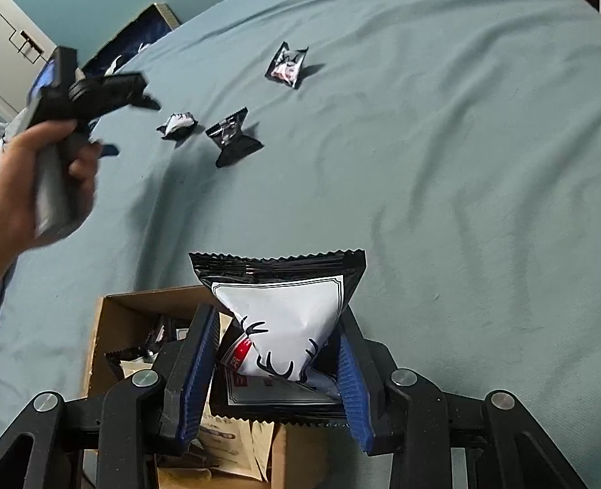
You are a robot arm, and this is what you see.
Question: How far would I have to move to get from the open cardboard box at (106, 334) to the larger black-and-white snack bag at (285, 316) in a straight line? A rough figure will do. Reply in plain English.
Answer: The 3D distance between the open cardboard box at (106, 334) and the larger black-and-white snack bag at (285, 316) comes to 22 cm.

Question: Judging from the image, how far is point (188, 0) from point (305, 0)? A rough figure will do. Reply in plain English.
Answer: As the crow flies, point (188, 0) to point (305, 0) is 139 cm.

Question: Could you tell me how far apart point (159, 419) and point (284, 128) really are? A rough figure will do. Reply in plain English.
Answer: The real-world distance between point (159, 419) and point (284, 128) is approximately 35 cm.

Question: Depth of the open cardboard box at (106, 334) from the viewer? A rough figure will do. Reply in plain English.
Answer: The range from the camera to the open cardboard box at (106, 334) is 25 cm.

